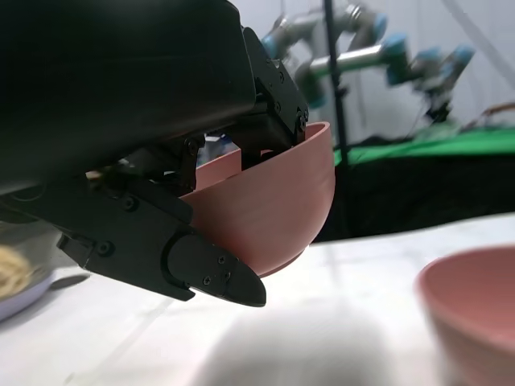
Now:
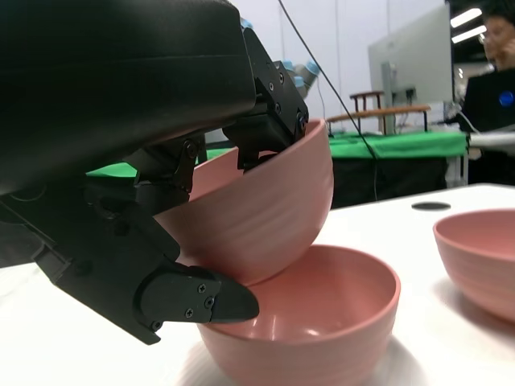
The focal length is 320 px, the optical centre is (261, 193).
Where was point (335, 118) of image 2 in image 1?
[499, 107]
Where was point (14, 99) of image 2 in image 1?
on the gripper
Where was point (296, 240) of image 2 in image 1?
moved
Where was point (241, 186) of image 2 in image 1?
moved
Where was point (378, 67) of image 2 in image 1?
out of view
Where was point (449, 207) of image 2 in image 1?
out of view
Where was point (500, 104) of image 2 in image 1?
out of view
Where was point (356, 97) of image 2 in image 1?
out of view
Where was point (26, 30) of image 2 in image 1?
on the gripper
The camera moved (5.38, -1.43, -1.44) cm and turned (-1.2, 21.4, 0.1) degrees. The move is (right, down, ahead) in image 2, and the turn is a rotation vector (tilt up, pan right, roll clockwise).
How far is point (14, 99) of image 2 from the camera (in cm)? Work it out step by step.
Match in image 1: it moves with the camera, so can't triangulate
Depth by eye ≈ 5.0 cm
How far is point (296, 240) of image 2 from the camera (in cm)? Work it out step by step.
Match in image 1: it moved, so can't triangulate
Depth by eye ≈ 14.0 cm
